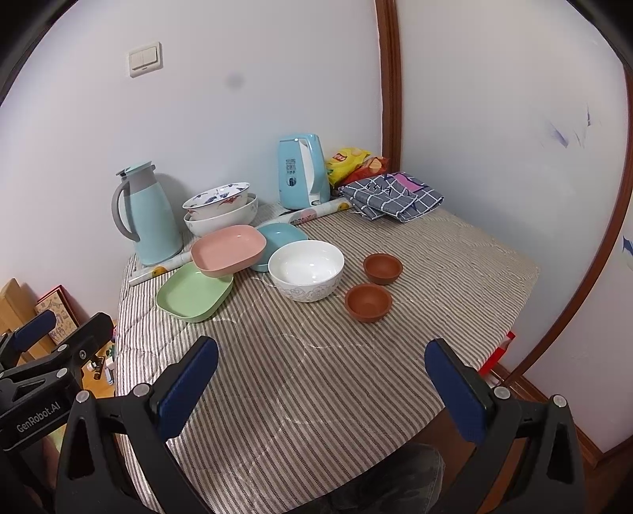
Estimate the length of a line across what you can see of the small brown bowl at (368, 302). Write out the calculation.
Physical size ≈ 7.3 cm
Edge pixels: (344, 303), (392, 303)
Size in pixels = 392 − 344 = 48 px
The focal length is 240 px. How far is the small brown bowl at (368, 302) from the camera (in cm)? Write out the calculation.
Distance from the camera = focal length × physical size / size in pixels = 240 × 7.3 / 48 = 36.5 cm
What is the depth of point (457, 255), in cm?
48.6
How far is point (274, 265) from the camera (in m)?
0.40
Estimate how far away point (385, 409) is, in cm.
25.6
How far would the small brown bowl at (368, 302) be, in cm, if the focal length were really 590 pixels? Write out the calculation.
Distance from the camera = focal length × physical size / size in pixels = 590 × 7.3 / 48 = 89.7 cm
